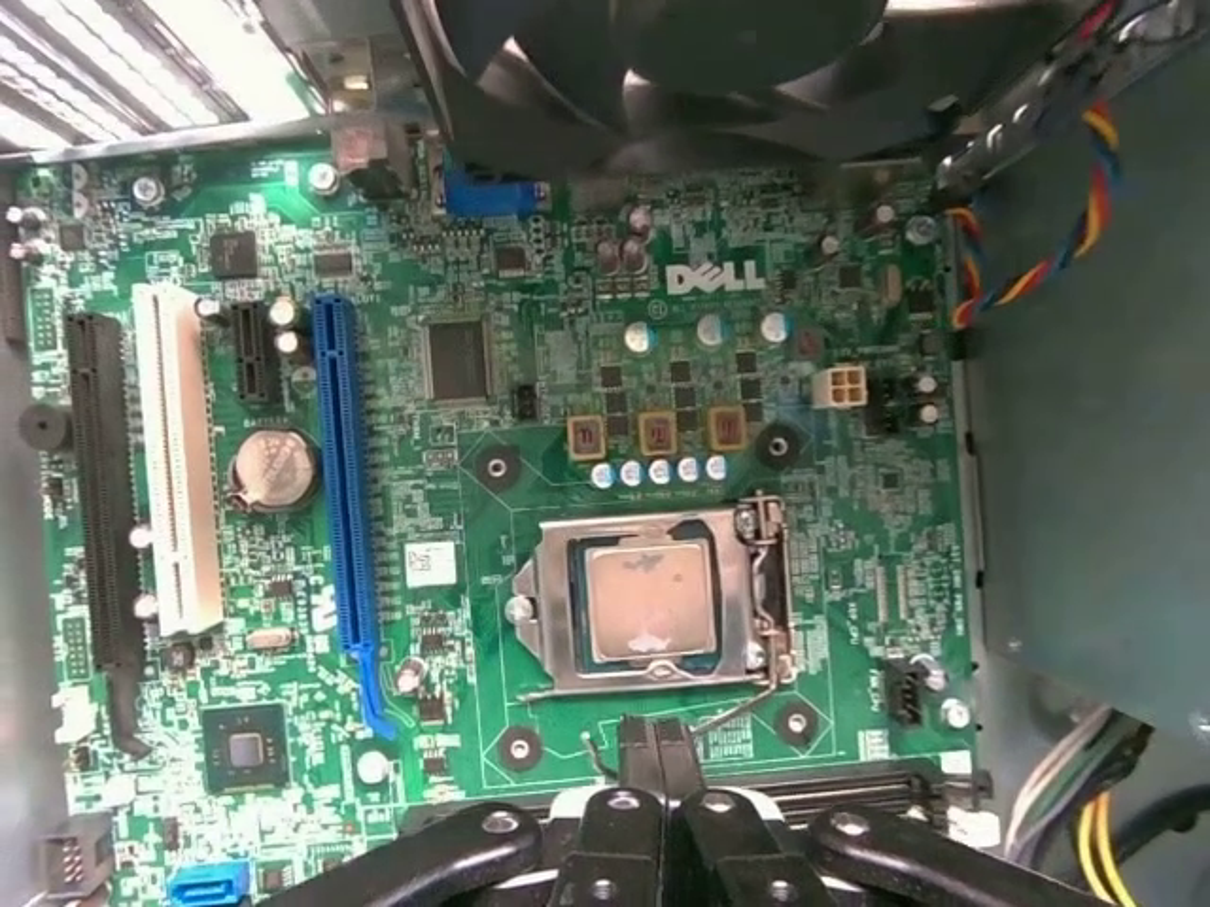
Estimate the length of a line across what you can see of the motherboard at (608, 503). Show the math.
Actual size ≈ 24.2 cm
Opposite edges: (46, 535), (962, 483)
Apparent size = √((962 − 46)² + (535 − 483)²) = 917 px
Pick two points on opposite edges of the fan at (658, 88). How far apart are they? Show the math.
Actual size ≈ 9.1 cm
Opposite edges: (426, 88), (1002, 88)
Apparent size = 1002 − 426 = 576 px
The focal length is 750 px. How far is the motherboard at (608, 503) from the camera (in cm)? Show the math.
Depth = focal length × actual size / apparent size = 750 × 24.2 / 917 = 19.8 cm
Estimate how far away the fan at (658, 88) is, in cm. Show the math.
Depth = focal length × actual size / apparent size = 750 × 9.1 / 576 = 11.8 cm
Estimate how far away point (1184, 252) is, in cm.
13.3
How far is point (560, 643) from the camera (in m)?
0.194
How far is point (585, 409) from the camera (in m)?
0.195
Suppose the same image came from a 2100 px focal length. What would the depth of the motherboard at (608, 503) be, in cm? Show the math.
Depth = focal length × actual size / apparent size = 2100 × 24.2 / 917 = 55.4 cm
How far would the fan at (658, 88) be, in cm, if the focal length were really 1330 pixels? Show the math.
Depth = focal length × actual size / apparent size = 1330 × 9.1 / 576 = 21.0 cm
